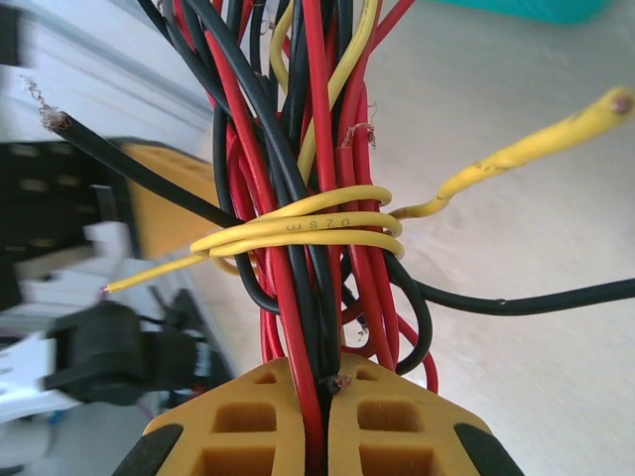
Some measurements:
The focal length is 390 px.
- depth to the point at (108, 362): 0.340 m
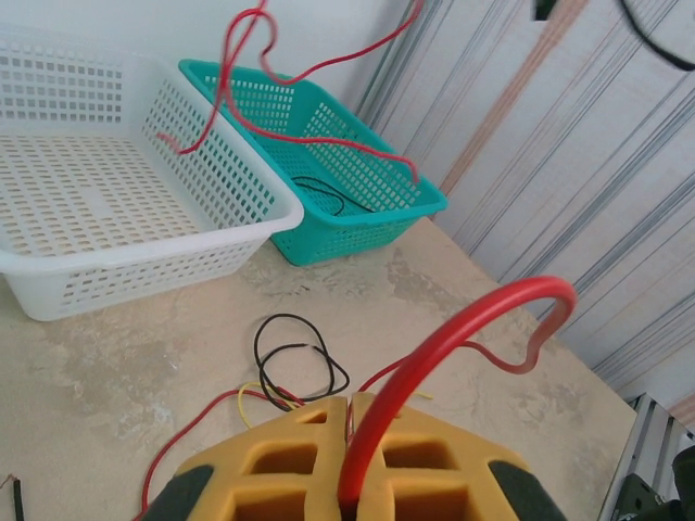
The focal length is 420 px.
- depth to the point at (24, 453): 0.267 m
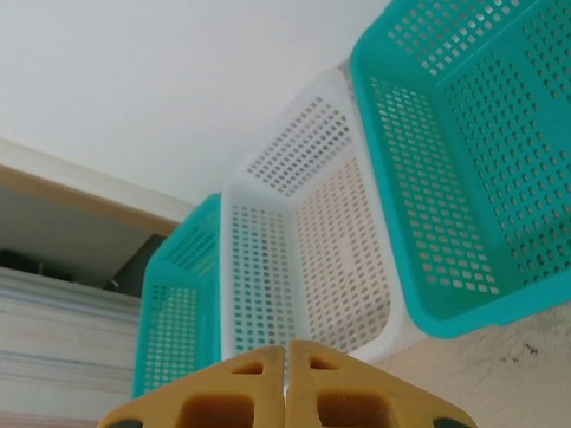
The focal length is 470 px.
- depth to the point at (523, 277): 0.393 m
